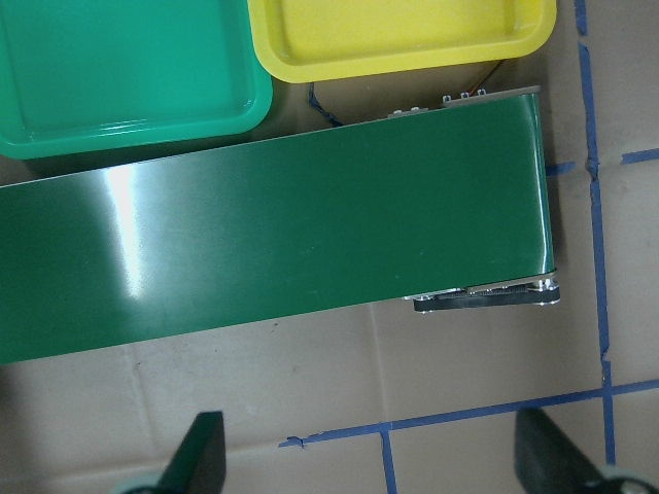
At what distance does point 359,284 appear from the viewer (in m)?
0.41

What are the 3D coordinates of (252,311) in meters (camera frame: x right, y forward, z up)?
(-0.071, 0.407, -0.058)

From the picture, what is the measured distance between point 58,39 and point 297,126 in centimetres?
23.1

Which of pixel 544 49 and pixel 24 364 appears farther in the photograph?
pixel 24 364

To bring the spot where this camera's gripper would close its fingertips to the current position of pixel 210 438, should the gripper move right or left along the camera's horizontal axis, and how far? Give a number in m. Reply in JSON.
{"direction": "left", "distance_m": 0.045}

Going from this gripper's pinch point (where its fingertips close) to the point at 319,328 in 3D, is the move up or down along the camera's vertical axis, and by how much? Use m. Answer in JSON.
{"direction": "down", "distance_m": 0.027}

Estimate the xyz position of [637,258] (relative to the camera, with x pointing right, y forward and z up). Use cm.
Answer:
(30.5, 47.8, -1.5)

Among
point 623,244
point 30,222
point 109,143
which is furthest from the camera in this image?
point 623,244

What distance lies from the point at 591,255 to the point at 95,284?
0.47 metres

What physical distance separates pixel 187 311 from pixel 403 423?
0.26 metres

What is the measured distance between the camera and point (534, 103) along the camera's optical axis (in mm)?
385

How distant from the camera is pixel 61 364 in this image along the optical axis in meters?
0.49

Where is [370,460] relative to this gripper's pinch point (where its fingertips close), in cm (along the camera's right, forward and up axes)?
(2.6, 35.0, -17.3)

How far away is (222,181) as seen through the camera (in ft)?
1.28

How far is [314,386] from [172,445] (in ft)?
0.54

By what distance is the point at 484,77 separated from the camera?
1.468ft

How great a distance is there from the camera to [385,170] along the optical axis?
1.279 feet

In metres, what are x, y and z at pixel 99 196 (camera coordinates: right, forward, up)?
(-0.193, 0.389, 0.039)

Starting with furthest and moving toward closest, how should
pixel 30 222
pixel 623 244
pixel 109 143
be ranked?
pixel 623 244 → pixel 109 143 → pixel 30 222

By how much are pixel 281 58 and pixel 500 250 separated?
0.25m

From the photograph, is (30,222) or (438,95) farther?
(438,95)

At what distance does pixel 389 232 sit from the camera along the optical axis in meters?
0.40

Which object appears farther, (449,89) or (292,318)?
(292,318)

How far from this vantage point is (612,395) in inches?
19.81

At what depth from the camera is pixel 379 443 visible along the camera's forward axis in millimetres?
507

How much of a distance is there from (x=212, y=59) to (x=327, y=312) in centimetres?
26.6

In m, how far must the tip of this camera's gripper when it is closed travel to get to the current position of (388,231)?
0.25
